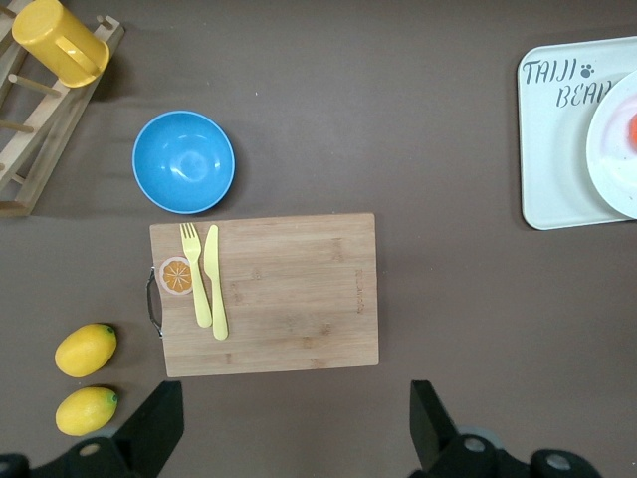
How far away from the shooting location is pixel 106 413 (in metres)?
0.567

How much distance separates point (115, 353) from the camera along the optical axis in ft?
1.956

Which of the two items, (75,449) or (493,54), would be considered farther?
(493,54)

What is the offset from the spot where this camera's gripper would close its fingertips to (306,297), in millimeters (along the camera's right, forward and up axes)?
(-13, 415, -19)

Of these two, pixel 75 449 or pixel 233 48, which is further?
pixel 233 48

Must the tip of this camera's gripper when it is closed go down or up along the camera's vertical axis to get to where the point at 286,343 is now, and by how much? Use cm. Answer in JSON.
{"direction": "down", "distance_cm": 9.0}

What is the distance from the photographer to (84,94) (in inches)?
20.83

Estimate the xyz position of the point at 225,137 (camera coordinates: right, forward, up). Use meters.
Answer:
(-0.128, 0.512, 0.140)

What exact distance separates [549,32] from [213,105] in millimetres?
499

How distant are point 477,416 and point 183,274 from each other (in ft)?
1.714

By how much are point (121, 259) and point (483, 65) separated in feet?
1.991

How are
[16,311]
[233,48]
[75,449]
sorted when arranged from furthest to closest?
[16,311], [233,48], [75,449]

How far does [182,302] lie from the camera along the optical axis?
57.4 cm

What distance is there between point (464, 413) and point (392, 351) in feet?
0.541

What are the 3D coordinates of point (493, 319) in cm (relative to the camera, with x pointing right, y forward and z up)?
(27.2, 60.9, -12.0)

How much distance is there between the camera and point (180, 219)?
0.571 meters

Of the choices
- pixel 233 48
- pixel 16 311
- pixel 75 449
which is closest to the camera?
pixel 75 449

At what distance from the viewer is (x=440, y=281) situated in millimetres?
598

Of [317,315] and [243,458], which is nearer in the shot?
[317,315]

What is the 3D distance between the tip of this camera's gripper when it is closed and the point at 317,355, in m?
0.440

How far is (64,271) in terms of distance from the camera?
0.576 metres

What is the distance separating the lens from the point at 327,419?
0.623 metres

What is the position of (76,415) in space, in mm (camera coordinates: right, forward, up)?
(-351, 547, -247)

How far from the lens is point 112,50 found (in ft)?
1.740

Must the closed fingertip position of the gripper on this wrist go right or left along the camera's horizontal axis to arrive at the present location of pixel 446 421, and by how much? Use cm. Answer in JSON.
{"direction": "right", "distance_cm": 4.9}

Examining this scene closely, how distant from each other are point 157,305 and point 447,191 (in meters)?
0.472

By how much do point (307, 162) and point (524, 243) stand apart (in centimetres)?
35.7
